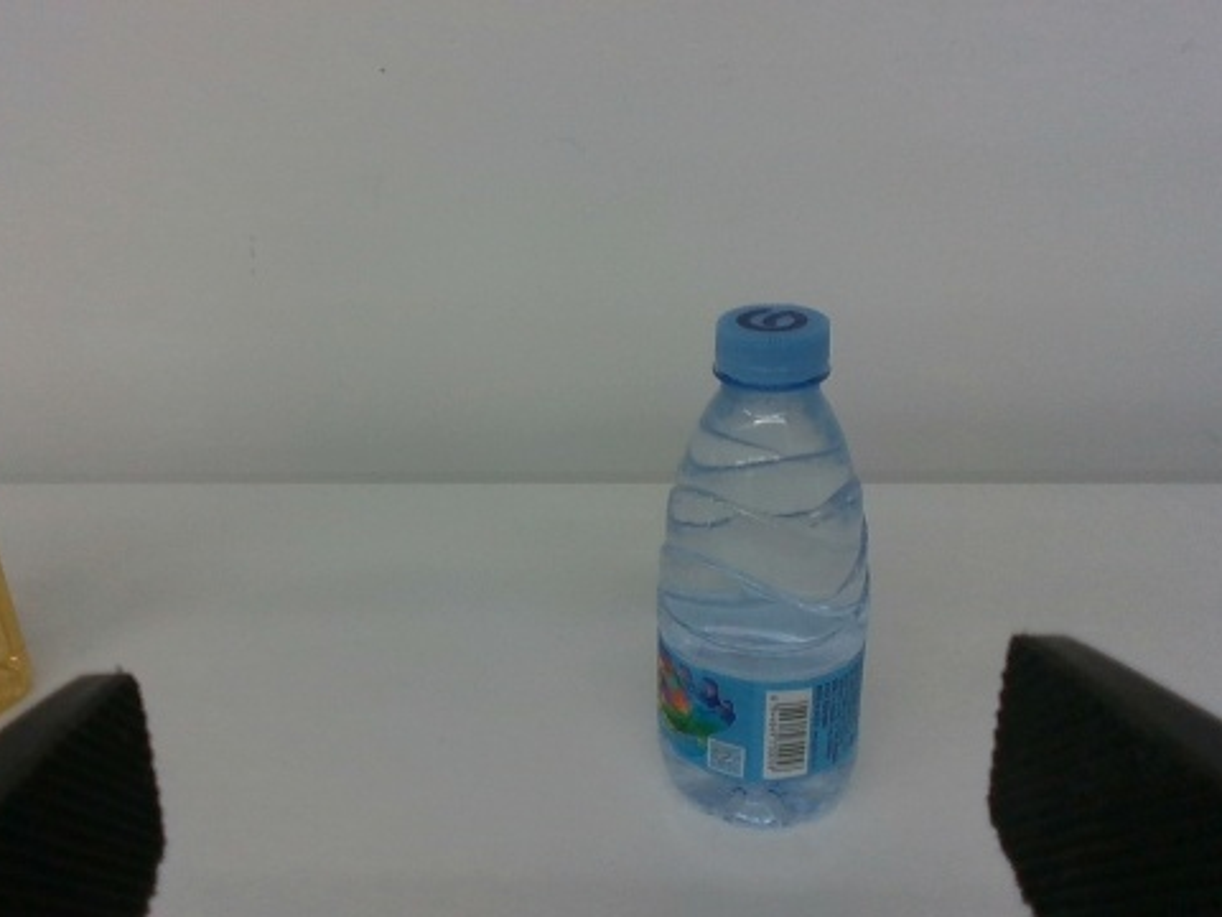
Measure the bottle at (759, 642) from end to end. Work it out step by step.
Real size ≈ 16.3 cm
Edge pixels: (749, 823), (780, 307)
Apparent size = √((780 - 749)² + (823 - 307)²) = 517 px
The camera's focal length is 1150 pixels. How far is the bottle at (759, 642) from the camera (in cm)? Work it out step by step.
Depth = focal length · real size / apparent size = 1150 · 16.3 / 517 = 36.3 cm
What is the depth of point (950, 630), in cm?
47.8
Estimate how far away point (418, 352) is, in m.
0.65
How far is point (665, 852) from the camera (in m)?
0.38
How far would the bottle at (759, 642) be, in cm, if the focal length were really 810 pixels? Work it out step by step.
Depth = focal length · real size / apparent size = 810 · 16.3 / 517 = 25.5 cm
